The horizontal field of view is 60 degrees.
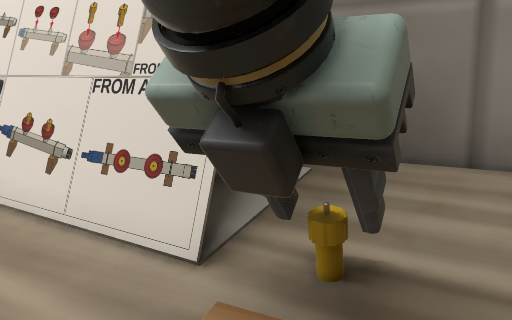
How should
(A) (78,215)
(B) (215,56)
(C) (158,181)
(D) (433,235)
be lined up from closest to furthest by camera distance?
1. (B) (215,56)
2. (D) (433,235)
3. (C) (158,181)
4. (A) (78,215)

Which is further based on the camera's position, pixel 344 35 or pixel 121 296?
pixel 121 296

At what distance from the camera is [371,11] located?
43.6 centimetres

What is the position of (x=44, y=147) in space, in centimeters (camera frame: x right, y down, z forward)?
(-21.0, -1.2, 43.6)

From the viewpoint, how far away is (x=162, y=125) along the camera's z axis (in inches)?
14.09

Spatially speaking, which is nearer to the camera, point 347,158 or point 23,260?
point 347,158

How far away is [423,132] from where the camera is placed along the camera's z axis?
45.5 cm

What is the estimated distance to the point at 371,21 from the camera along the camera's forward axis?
0.566ft

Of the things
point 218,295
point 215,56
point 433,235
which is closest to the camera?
point 215,56

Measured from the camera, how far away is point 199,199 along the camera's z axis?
0.326 m

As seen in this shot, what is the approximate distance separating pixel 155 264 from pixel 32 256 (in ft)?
0.368

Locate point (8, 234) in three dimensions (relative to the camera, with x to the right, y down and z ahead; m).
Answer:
(-0.227, 0.068, 0.403)

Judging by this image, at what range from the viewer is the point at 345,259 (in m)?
0.311

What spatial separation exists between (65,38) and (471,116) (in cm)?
41.3

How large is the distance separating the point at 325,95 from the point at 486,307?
7.03 inches

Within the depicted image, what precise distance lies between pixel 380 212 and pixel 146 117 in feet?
0.692

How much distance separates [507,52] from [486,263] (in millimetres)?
208

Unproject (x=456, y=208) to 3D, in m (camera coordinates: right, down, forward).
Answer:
(0.165, 0.040, 0.362)

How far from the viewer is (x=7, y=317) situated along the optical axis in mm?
290

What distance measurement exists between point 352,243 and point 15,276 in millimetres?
257

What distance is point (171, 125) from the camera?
0.213 m

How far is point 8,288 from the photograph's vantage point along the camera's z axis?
321 mm

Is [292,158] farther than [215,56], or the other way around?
[292,158]
